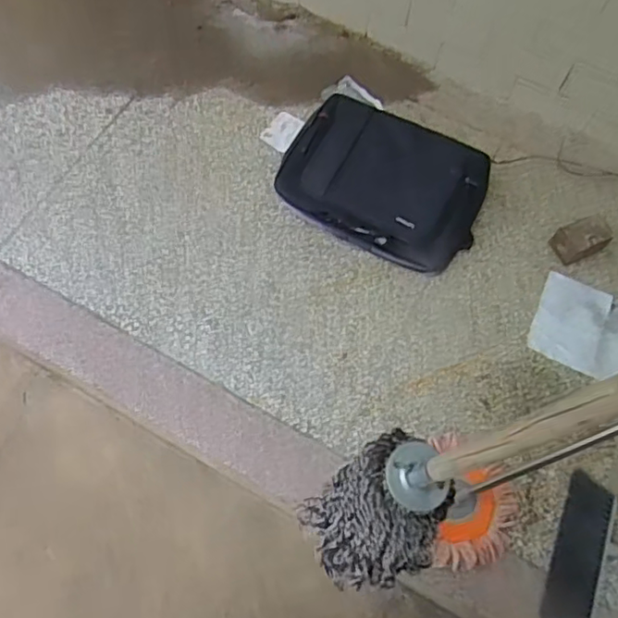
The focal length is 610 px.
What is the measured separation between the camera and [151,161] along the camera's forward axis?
1381mm

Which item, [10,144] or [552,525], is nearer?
[552,525]

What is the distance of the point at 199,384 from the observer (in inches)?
46.35

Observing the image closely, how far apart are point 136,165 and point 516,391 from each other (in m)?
0.95

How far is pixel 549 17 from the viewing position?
1.28 meters

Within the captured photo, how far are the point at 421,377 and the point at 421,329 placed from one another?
0.340 ft

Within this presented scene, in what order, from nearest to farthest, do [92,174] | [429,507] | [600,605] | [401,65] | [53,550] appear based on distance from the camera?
[429,507], [600,605], [53,550], [92,174], [401,65]

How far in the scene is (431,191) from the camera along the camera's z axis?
126.5cm

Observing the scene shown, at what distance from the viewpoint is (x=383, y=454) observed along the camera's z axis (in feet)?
2.32

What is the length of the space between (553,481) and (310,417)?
0.47 meters

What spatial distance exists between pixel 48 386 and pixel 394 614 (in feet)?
2.76

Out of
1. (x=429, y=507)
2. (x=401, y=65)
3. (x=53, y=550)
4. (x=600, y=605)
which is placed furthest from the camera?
(x=401, y=65)

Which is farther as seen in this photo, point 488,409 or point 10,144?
point 10,144

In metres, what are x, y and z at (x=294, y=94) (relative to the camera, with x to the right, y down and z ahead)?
(-0.037, -0.556, 1.577)

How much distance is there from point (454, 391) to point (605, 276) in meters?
0.45

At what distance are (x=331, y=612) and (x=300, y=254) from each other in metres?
0.71

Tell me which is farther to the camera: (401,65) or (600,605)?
(401,65)

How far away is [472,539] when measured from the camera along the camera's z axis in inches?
41.53

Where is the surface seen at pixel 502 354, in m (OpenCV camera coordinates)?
(0.391, 0.092, 1.227)

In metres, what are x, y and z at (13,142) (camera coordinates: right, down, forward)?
(-0.669, -0.378, 1.376)

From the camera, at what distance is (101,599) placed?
1163 millimetres

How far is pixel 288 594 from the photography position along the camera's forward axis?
3.790 feet

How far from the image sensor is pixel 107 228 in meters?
1.31
